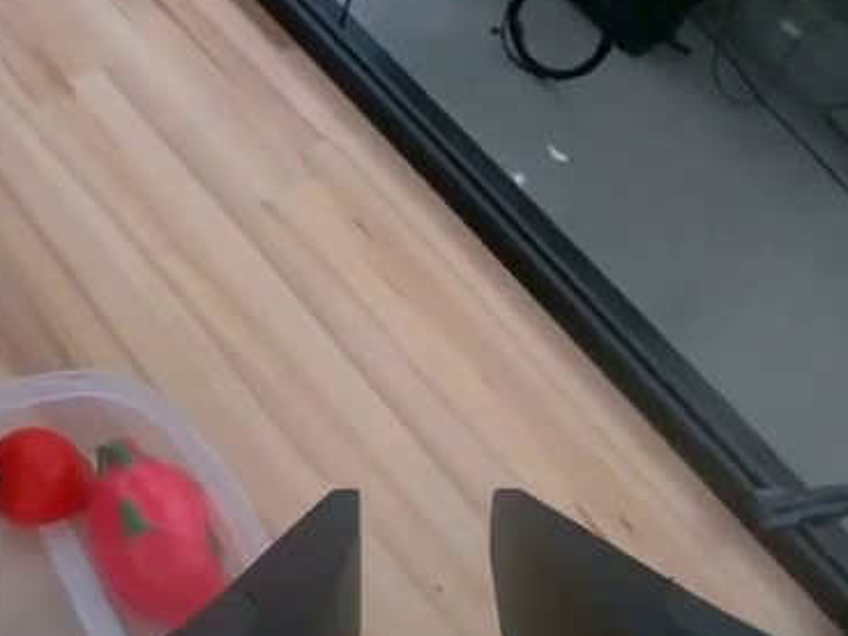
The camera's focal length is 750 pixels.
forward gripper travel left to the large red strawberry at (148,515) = 14.5 centimetres
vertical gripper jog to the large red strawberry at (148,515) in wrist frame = down: 8.6 centimetres
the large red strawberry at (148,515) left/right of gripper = left
